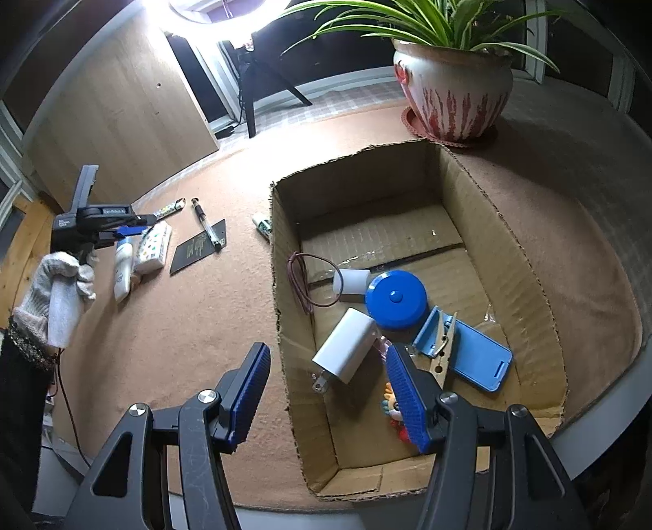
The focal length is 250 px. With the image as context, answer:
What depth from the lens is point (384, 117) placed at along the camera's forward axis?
348 millimetres

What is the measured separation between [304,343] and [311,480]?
0.100 metres

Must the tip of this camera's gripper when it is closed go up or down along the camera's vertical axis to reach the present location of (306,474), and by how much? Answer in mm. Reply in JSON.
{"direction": "down", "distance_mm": 71}

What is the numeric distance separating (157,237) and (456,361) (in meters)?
0.413

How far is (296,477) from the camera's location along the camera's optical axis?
0.161 m

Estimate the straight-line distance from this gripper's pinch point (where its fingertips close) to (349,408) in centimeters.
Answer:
7.7

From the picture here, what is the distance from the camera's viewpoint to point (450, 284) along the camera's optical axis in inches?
7.83

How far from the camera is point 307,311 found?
8.29 inches

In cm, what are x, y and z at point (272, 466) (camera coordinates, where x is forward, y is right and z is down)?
(17.0, -4.7, 15.7)

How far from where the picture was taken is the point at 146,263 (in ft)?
1.006

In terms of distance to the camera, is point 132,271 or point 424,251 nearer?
point 424,251

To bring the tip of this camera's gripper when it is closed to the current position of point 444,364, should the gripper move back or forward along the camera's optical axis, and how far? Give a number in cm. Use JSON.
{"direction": "forward", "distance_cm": 2.3}

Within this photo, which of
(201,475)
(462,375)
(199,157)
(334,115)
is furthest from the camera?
(199,157)

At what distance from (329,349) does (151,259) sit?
1.007 feet

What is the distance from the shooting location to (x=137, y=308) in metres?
0.296

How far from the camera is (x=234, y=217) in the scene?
1.034ft

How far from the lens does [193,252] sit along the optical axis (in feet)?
1.010

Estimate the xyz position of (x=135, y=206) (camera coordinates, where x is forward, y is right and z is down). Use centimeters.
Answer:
(45.9, -46.4, -18.3)

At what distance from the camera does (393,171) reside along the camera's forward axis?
0.758 feet

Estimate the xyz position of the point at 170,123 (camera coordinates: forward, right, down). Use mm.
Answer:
(367, -326, -330)

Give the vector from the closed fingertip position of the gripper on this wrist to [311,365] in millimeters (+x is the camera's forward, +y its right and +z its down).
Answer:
(53, -13, 27)

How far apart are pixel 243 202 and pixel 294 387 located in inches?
10.72

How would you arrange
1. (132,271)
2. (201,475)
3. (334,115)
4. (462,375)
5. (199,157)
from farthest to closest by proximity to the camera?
1. (199,157)
2. (334,115)
3. (132,271)
4. (462,375)
5. (201,475)

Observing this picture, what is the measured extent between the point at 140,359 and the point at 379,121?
503 mm

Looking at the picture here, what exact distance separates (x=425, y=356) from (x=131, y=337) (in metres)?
0.373

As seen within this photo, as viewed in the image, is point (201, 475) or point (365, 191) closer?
point (201, 475)

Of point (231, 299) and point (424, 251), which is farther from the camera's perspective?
point (231, 299)
